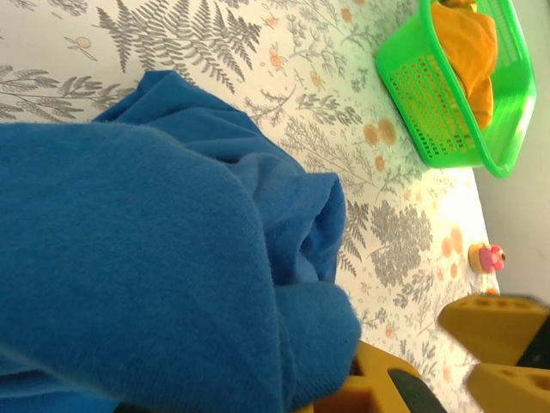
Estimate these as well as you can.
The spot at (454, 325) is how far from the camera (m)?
0.223
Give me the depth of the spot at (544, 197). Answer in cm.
65.1
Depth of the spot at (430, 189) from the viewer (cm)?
50.9
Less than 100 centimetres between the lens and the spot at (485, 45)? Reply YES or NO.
YES
